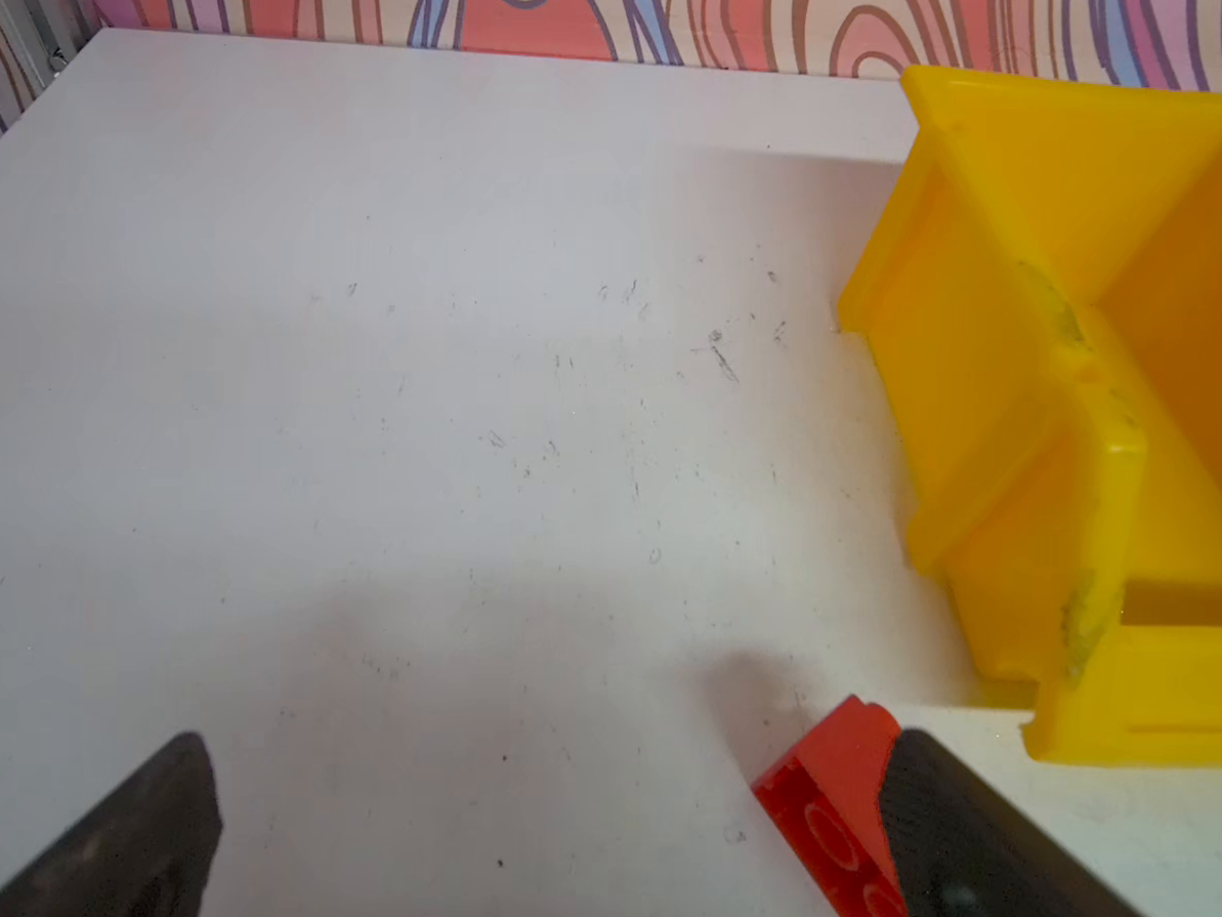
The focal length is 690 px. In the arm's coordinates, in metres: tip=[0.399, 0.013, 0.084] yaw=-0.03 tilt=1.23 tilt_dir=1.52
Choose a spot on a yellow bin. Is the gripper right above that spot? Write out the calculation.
Yellow bin: at (1202, 372)
Where the gripper would land: (520, 892)
Gap right in the picture: about 0.223 m
Gap up in the picture: about 0.131 m
Picture right, in the arm's axes = (cos(yaw), sin(yaw)) = (cos(-0.03), sin(-0.03)) = (1.000, -0.030)
Picture up, in the arm's axes = (-sin(yaw), cos(yaw)) = (0.030, 1.000)
Move = gap right * picture right + gap up * picture up = 0.223 * (1.000, -0.030) + 0.131 * (0.030, 1.000) = (0.227, 0.124) m
Target = tip + move = (0.399, 0.013) + (0.227, 0.124) = (0.626, 0.137) m
Length of the move = sqrt(0.227^2 + 0.124^2) = 0.259 m
Lined up (within 0.02 m)? 0.259 >= 0.02, so no
